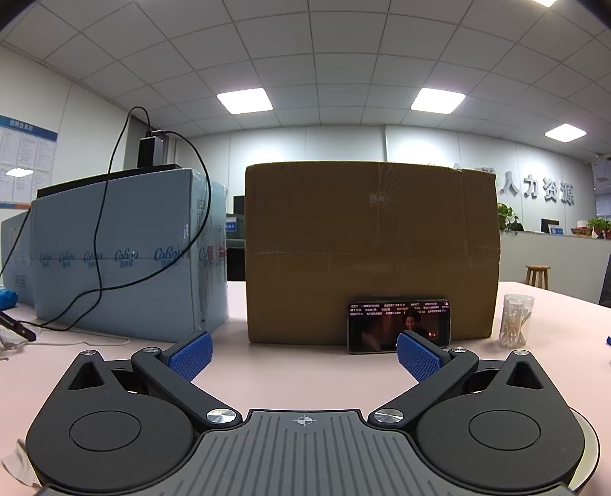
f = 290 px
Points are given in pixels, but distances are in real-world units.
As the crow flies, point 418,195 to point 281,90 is 3.20m.
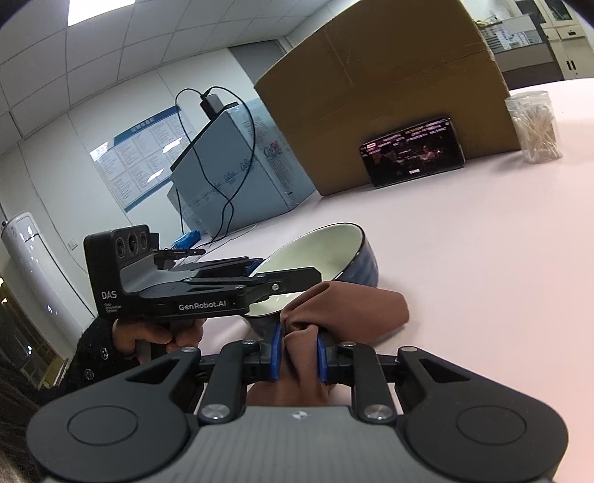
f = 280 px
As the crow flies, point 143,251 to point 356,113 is 0.37m.
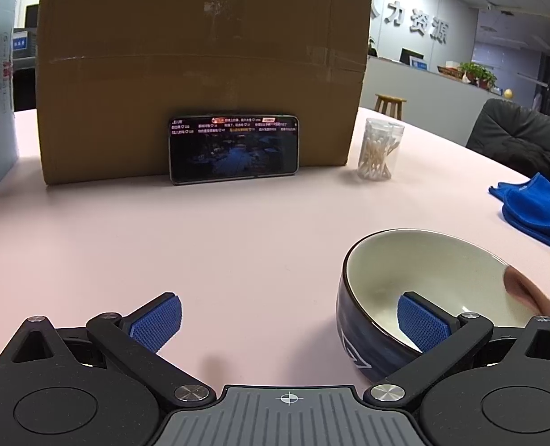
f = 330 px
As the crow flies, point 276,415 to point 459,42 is 6.39m.
